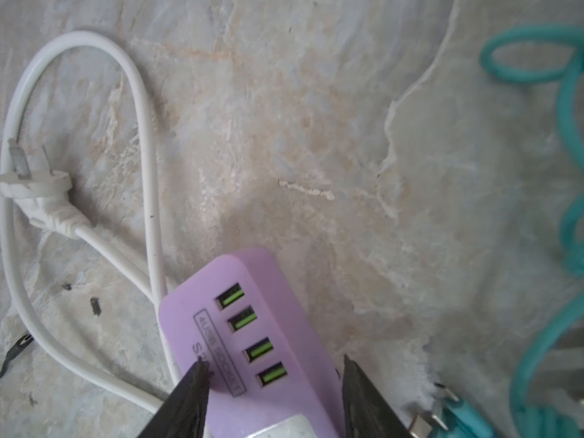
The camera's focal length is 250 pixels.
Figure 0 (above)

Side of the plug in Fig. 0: left.
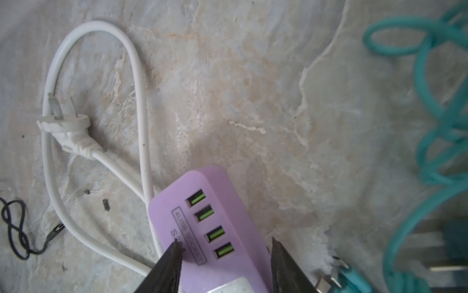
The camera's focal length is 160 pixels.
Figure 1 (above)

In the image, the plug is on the left.
